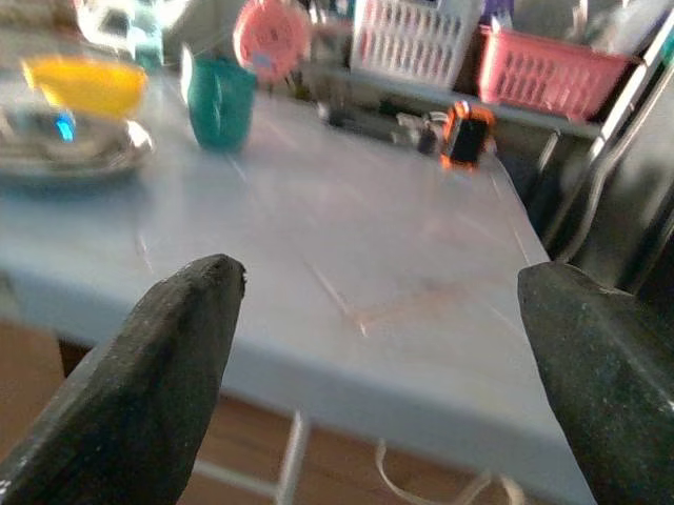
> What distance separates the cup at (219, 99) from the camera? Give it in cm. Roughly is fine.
approx. 44 cm
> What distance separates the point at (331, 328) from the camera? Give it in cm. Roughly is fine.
approx. 25 cm
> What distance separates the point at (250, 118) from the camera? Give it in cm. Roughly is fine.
approx. 49 cm
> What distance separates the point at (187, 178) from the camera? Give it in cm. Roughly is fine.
approx. 41 cm
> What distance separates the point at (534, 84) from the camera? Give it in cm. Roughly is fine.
approx. 80 cm
